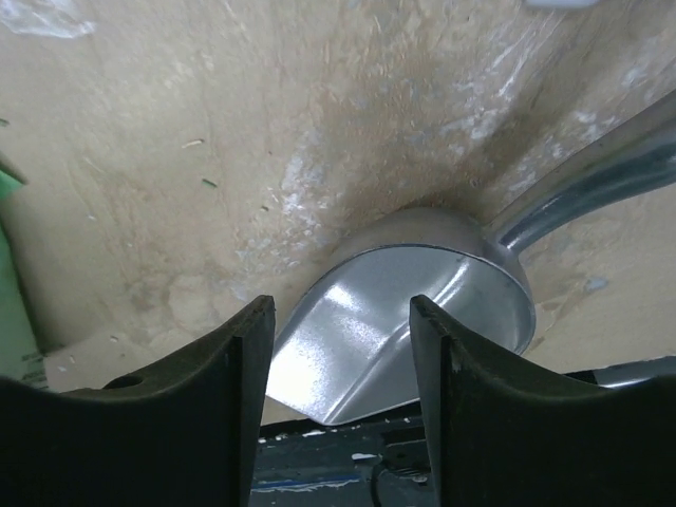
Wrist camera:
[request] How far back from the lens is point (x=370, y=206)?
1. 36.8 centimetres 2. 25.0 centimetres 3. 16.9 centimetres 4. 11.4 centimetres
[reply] 3
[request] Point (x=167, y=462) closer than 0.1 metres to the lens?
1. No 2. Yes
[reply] 2
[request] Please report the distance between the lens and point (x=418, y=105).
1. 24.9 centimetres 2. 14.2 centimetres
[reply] 2
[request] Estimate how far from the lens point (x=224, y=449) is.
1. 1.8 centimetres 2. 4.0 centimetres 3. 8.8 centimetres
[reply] 3
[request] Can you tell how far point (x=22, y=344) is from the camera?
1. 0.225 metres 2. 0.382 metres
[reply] 1
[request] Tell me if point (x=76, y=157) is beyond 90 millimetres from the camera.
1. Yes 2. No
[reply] 1
